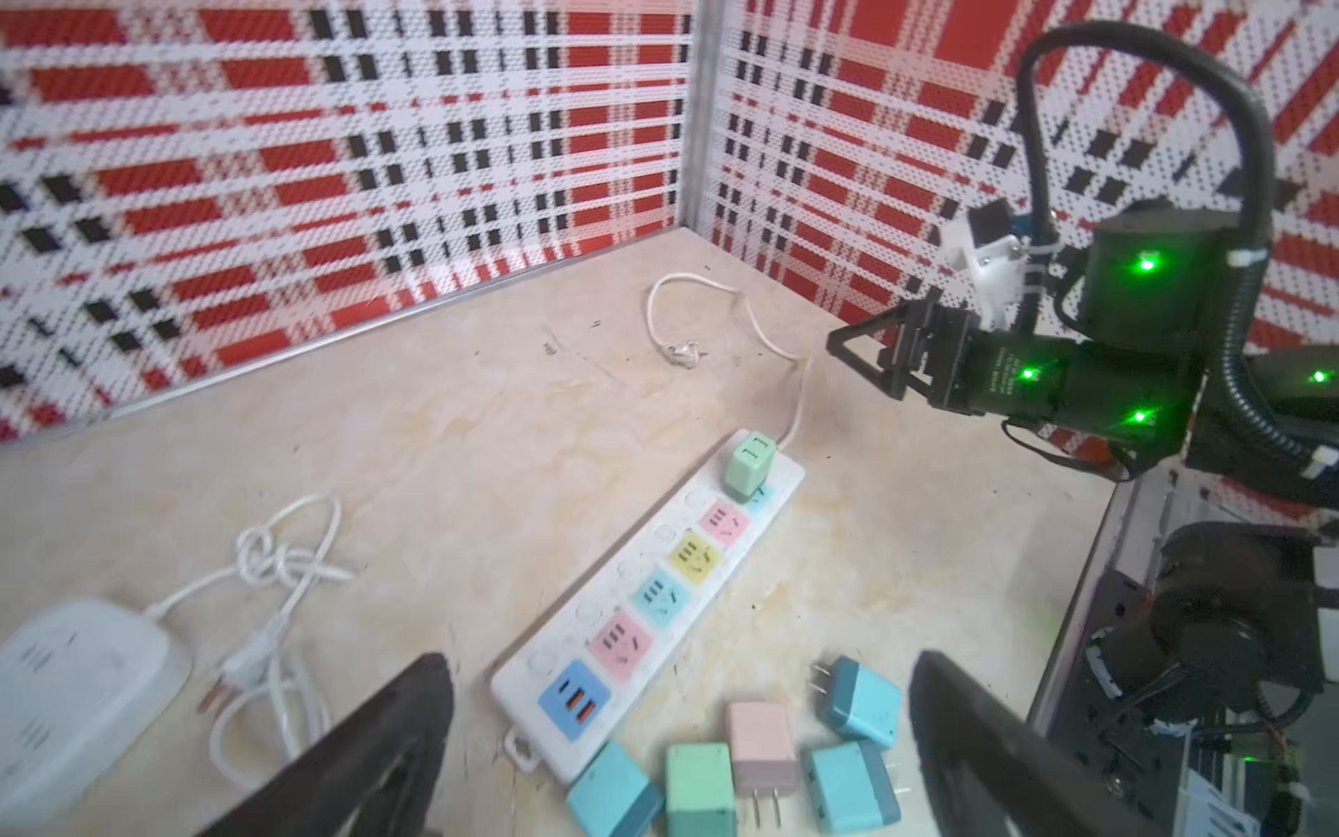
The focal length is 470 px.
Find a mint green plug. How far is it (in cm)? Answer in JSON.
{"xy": [750, 460], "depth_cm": 38.7}
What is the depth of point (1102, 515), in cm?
49.3
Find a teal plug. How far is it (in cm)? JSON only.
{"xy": [862, 702], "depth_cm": 31.9}
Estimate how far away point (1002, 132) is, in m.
0.543
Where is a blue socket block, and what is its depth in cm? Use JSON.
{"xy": [574, 699], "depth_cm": 29.8}
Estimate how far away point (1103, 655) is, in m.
0.361
